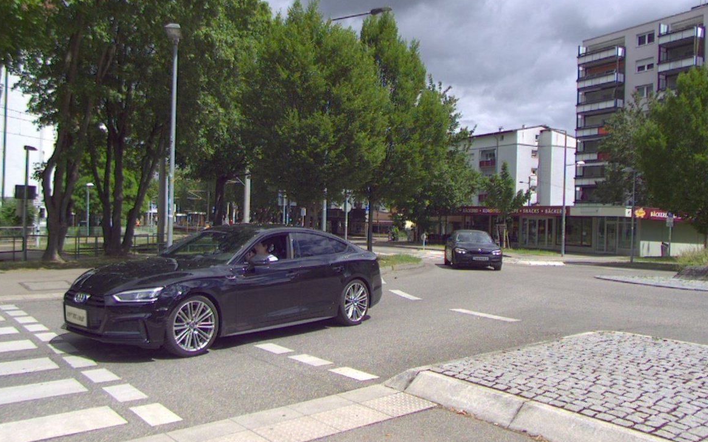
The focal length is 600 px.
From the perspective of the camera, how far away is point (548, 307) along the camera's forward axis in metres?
9.98

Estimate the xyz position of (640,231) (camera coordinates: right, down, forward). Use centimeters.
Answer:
(2043, 67, 4578)

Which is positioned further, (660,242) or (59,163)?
(660,242)

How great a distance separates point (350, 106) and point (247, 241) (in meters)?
7.59

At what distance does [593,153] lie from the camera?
235 ft

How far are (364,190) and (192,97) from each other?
306 inches

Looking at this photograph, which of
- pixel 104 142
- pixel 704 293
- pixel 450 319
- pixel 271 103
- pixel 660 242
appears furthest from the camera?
pixel 660 242

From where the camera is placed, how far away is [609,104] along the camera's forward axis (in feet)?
231

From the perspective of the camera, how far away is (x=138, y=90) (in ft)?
63.8

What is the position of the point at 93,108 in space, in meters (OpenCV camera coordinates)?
(-8.43, -3.50, 18.52)

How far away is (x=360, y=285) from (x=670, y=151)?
1066 inches

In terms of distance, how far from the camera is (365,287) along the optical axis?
8866mm

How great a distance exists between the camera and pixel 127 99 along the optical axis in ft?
61.6

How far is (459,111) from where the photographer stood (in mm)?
54767

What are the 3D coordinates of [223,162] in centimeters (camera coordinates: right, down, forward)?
(-673, -286, 3009)

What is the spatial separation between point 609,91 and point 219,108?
2595 inches

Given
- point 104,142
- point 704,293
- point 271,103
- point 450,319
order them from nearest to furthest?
point 450,319 < point 704,293 < point 271,103 < point 104,142

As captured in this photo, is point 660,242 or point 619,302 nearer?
point 619,302

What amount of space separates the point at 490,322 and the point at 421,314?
1.06m

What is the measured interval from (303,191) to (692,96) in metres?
22.9

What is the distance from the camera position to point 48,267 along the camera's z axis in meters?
12.8

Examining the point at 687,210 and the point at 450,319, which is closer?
the point at 450,319

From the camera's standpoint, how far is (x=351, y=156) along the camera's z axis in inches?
637
